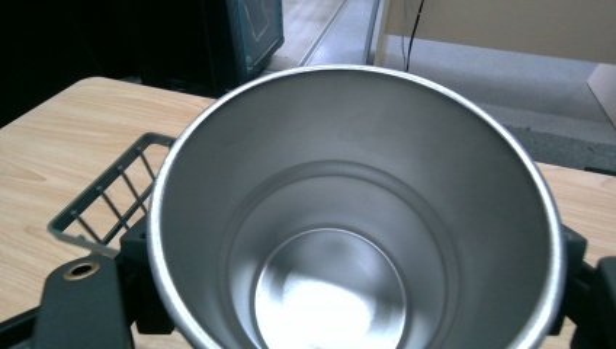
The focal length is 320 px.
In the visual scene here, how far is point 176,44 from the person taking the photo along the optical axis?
1.308 m

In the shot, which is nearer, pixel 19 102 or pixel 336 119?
pixel 336 119

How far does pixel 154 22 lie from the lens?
4.085 ft

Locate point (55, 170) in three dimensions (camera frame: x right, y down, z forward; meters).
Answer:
(-0.278, -0.004, 0.346)

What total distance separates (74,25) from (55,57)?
0.447 feet

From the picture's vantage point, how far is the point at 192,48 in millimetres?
1313

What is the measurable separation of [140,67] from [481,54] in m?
1.916

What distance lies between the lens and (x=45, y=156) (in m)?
0.364

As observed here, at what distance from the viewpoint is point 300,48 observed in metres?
1.894

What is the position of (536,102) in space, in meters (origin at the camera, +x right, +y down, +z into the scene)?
(1.171, -0.366, 1.600)

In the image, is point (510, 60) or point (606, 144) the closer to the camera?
point (606, 144)

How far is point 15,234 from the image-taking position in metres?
0.290

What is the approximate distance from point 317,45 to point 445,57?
0.789 m

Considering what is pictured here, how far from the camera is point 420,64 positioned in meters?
1.867

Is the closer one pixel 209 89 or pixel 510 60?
pixel 209 89

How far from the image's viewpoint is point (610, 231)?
29.3 cm

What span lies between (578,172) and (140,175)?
0.483m
